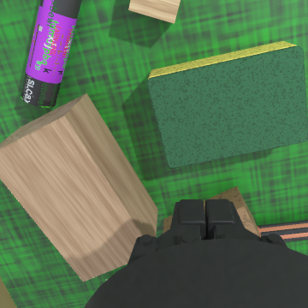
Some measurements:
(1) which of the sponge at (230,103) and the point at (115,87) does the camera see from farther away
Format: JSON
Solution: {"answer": "point at (115,87)"}
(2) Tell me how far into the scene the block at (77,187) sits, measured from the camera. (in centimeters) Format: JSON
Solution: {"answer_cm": 19.9}
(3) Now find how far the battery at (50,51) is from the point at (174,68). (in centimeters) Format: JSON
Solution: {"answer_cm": 7.2}
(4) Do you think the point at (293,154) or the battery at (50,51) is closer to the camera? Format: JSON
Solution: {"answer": "battery at (50,51)"}
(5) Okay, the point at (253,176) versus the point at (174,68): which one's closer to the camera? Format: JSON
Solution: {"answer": "point at (174,68)"}
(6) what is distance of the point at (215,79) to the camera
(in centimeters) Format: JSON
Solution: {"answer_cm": 18.8}
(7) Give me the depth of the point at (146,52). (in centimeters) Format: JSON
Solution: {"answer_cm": 21.6}
